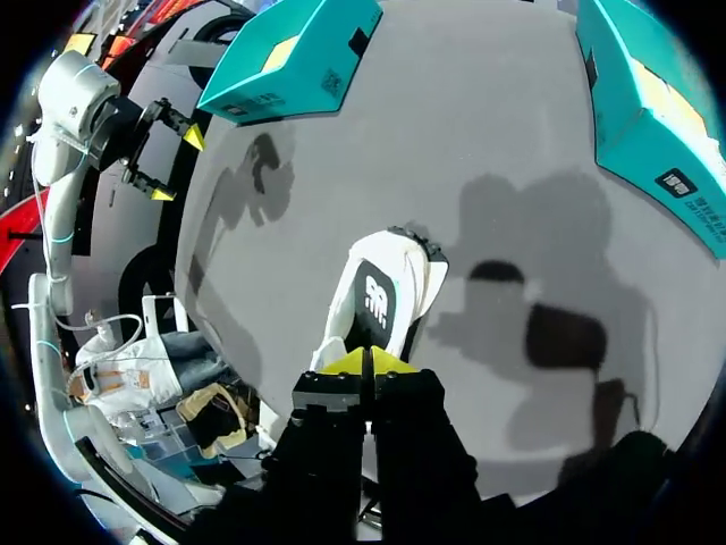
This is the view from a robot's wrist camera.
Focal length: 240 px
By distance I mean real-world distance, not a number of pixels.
how far is it point (168, 209) to point (480, 240) 271.0 cm
What depth does the camera see point (480, 240) at? 25.8 cm
What's the z-distance of point (492, 149) from the camera? 24.5 cm
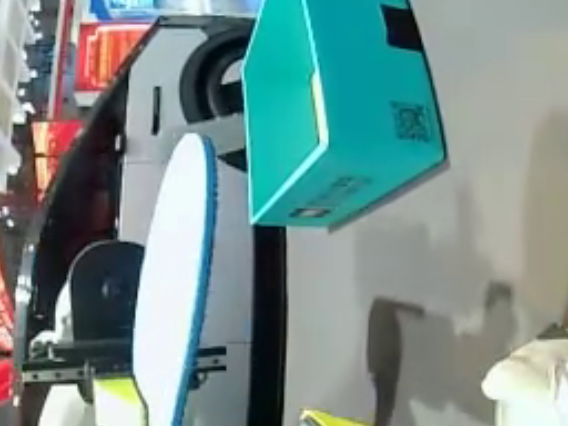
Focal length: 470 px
how far is it point (118, 382) to point (265, 313) 260.5 cm
What depth does the camera see point (404, 267) at? 56.5 cm
What's the z-distance of point (265, 313) from the camera? 277.5 cm
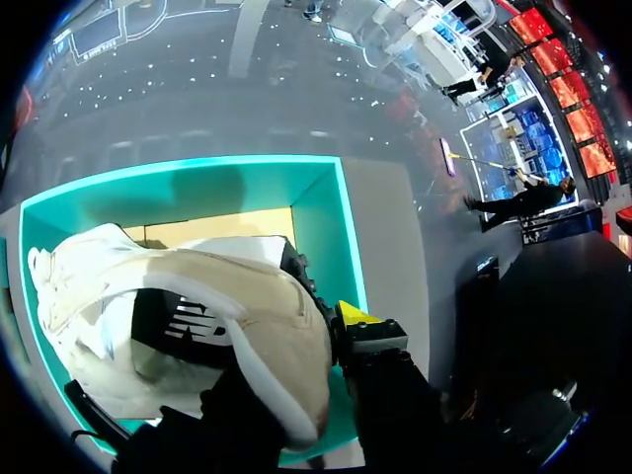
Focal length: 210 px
how far is it point (271, 117) to point (331, 198) 23.3 cm
What depth does the camera see point (278, 95) at? 33.9 cm
What's the z-distance of point (331, 198) from the camera? 19.1 cm
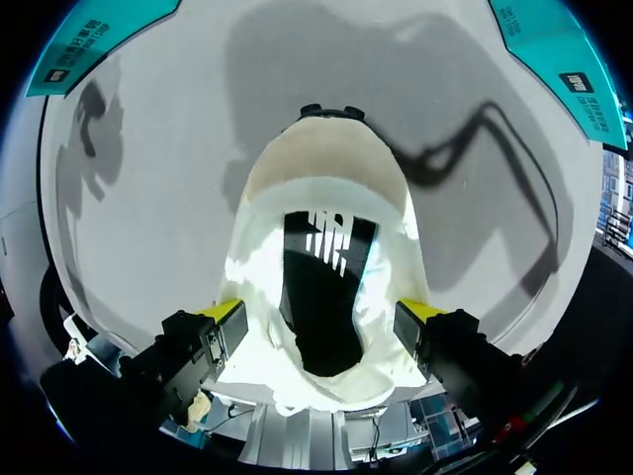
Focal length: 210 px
how far is it point (429, 385) to point (420, 203) 35.5 cm
What depth does the camera see point (234, 187) at? 16.4 cm
What's the z-distance of point (420, 203) from the camera? 16.8 cm
